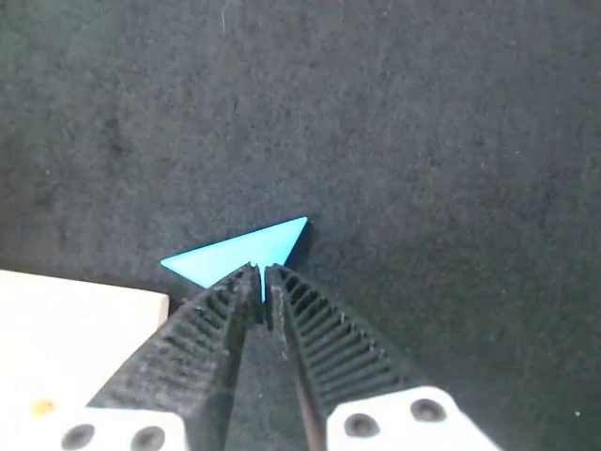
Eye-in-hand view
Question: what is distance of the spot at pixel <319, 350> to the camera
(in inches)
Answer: 3.7 in

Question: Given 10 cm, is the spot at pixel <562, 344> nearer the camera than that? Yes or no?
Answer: No

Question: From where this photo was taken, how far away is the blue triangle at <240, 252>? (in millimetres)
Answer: 135 mm

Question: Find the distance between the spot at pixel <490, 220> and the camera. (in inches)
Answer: 5.4 in

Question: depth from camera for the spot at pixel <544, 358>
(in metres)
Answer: 0.137 m

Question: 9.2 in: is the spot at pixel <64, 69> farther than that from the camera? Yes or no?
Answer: No

